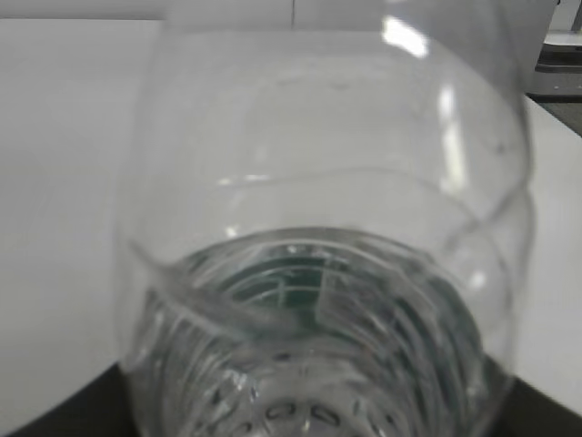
The depth of the spot at pixel (35, 363) is 6.5 in.
The distance between the camera and the spot at pixel (40, 355) comes out to 6.6 in.
